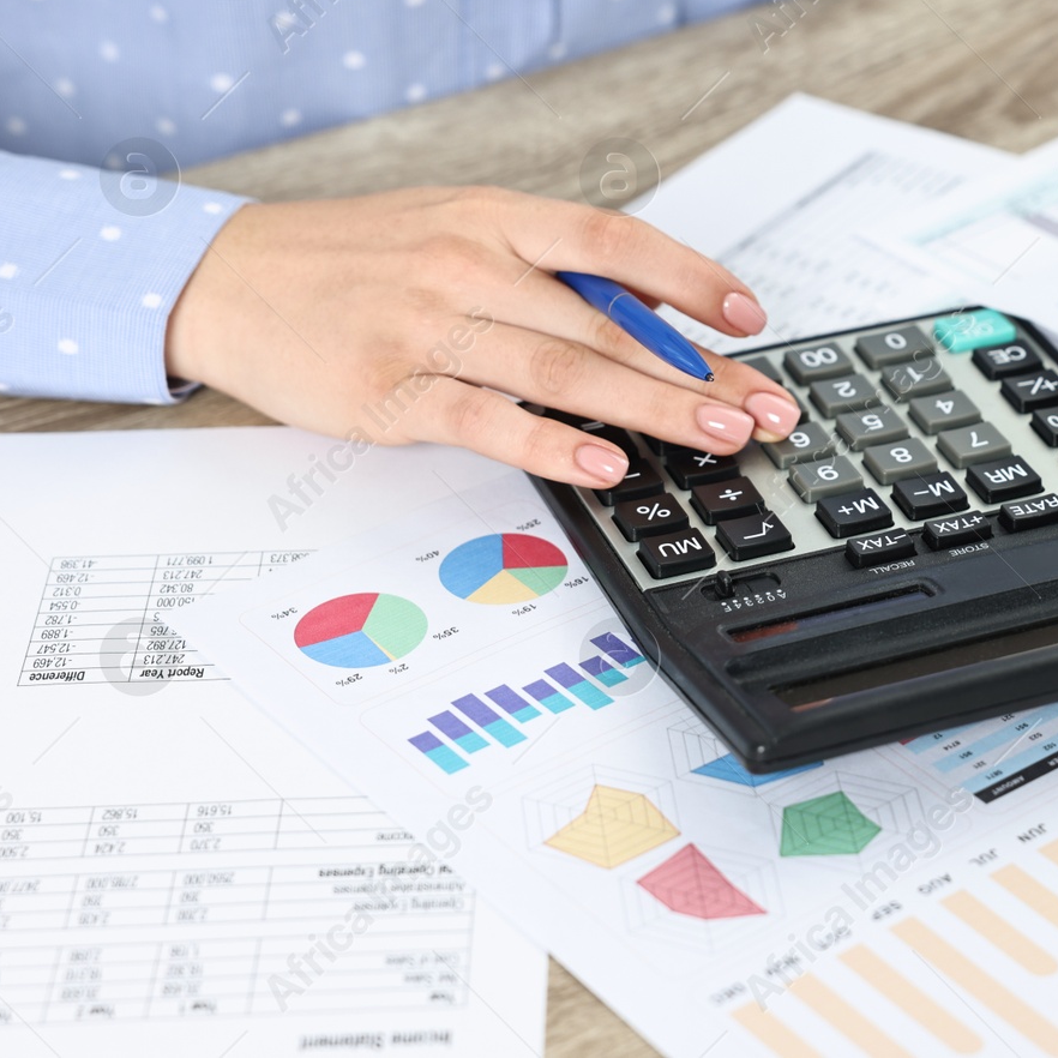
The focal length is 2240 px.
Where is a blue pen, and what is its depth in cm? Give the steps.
Pixel: (638, 322)
Edge pixels: (555, 271), (713, 377)
Size in the image = sqrt((713 - 555)**2 + (377 - 271)**2) = 190 px
Physical size ~ 5.2 cm
Depth = focal length * physical size / size in the image = 2240 * 5.2 / 190 = 61.3 cm
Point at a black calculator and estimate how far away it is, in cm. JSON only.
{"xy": [920, 549], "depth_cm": 55.2}
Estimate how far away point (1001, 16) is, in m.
0.827
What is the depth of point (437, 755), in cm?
51.2
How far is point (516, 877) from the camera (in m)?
0.485
